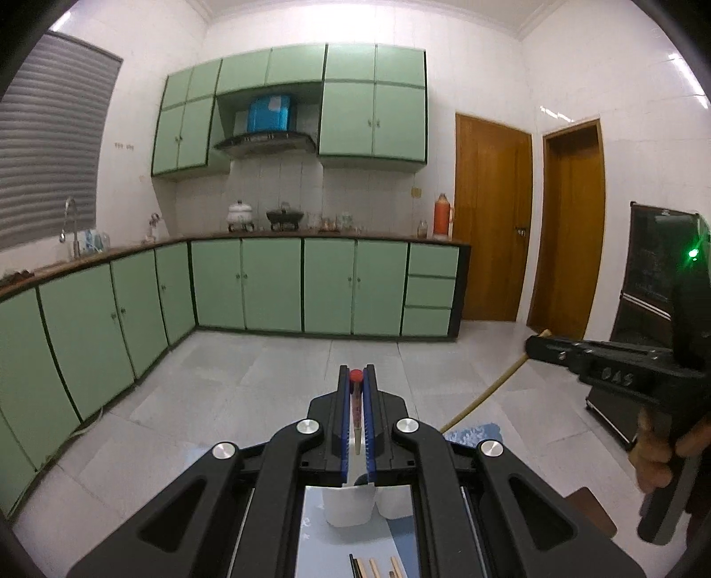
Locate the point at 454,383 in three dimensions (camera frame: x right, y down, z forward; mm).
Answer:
(606, 492, 1533)

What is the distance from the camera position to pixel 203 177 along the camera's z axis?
2152 mm

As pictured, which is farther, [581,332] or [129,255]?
[581,332]

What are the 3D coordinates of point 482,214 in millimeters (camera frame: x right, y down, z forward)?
(1202, -830, 2288)

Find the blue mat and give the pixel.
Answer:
[400, 547]

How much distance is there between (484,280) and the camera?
2479 mm

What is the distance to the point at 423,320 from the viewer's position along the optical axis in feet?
6.59

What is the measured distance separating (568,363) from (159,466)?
4.256 ft

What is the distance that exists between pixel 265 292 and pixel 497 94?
296.4 centimetres

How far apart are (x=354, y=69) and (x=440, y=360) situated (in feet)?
7.46

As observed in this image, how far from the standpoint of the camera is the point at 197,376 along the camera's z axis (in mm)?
1415

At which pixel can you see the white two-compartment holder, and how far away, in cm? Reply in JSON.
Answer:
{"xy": [349, 507], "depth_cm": 26.3}

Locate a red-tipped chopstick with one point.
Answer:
[357, 414]

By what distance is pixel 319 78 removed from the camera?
5.043ft

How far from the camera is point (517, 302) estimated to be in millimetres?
2551

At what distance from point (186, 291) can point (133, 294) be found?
0.65 metres

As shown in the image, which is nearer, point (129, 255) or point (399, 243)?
point (129, 255)

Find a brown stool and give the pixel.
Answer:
[591, 507]

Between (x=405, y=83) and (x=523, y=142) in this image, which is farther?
(x=523, y=142)

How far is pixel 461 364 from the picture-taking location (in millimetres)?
1751

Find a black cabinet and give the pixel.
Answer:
(653,285)

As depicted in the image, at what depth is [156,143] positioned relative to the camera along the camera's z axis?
5.352ft
